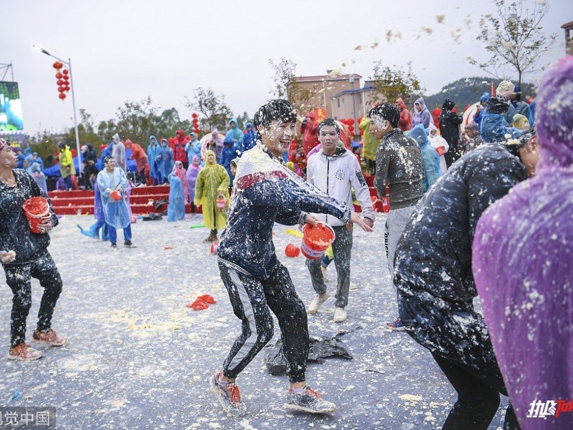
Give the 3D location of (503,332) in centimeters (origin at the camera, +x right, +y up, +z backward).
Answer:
(64, -34, -147)

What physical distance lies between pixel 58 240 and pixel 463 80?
10745mm

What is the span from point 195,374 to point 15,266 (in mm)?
1994

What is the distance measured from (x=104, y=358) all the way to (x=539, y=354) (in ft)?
13.6

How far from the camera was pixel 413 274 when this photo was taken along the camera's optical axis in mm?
2059

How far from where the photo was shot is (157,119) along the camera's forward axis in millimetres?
34932

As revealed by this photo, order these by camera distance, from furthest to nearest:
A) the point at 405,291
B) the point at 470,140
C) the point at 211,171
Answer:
1. the point at 211,171
2. the point at 470,140
3. the point at 405,291

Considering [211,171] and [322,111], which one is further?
[322,111]

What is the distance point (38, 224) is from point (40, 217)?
75 mm

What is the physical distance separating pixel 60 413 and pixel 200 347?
140 centimetres

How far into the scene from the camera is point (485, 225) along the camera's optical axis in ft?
4.91

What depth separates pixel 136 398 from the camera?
3.81 metres

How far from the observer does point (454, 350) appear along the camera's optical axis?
2.00 metres

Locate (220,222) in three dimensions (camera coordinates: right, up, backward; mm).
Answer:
(-1329, -156, -10148)

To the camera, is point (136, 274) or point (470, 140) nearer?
point (470, 140)

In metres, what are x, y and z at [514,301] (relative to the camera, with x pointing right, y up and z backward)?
(0.64, -0.24, -1.41)

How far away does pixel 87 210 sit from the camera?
17.8 m

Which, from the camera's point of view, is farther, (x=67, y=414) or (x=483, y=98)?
(x=483, y=98)

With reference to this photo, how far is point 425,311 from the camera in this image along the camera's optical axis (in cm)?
205

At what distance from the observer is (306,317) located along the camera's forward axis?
345 centimetres

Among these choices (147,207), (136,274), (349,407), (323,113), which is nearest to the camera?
(349,407)

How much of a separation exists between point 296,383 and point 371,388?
625 mm

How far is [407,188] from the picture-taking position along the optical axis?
4.68 metres
